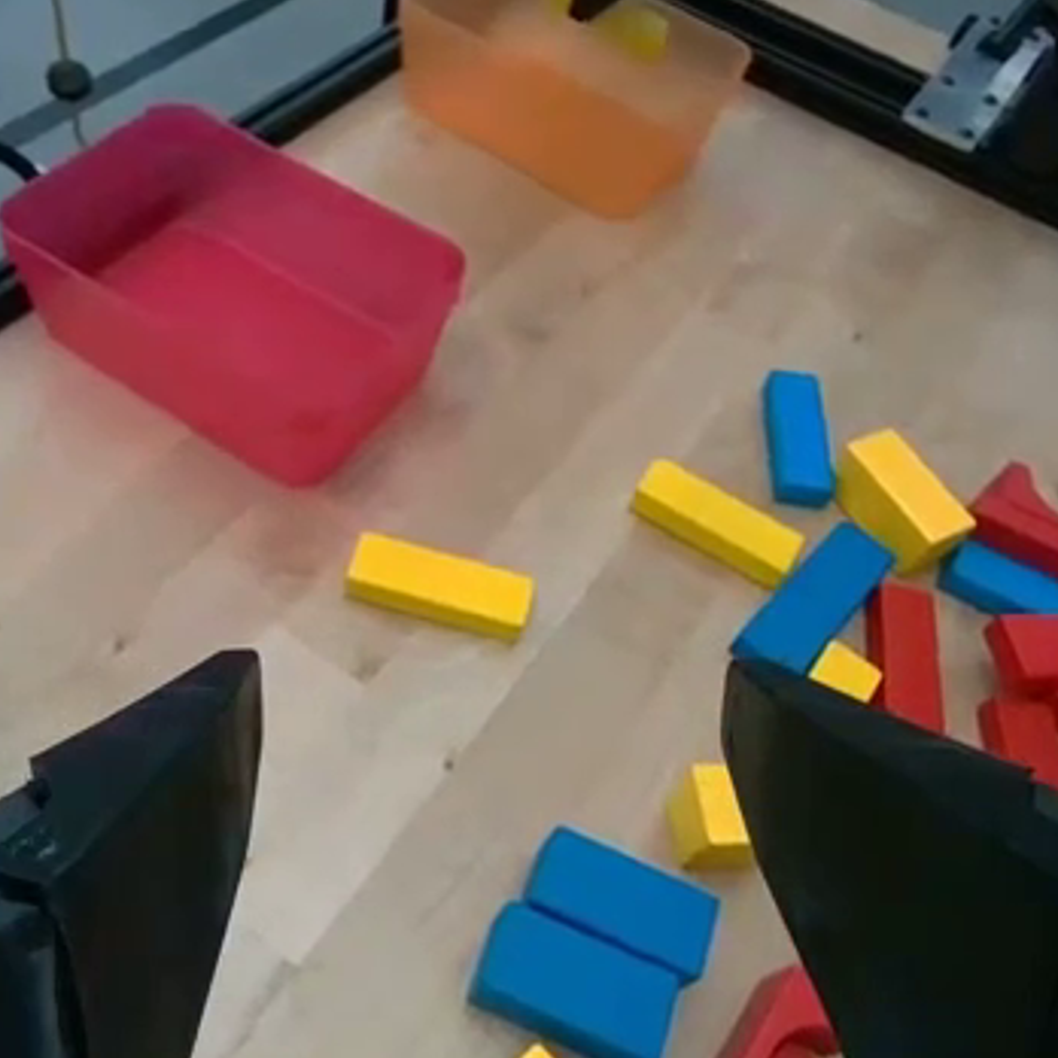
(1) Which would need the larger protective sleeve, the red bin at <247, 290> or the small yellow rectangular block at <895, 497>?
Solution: The red bin
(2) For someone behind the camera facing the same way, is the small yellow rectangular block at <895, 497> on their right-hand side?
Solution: Yes
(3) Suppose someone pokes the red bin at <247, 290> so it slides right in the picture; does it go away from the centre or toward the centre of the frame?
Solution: Toward the centre
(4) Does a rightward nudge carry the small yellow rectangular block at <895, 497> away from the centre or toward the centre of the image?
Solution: Away from the centre
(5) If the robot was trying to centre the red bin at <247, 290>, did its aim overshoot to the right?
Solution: Yes
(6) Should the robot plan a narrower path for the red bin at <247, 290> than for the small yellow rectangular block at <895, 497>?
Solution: No
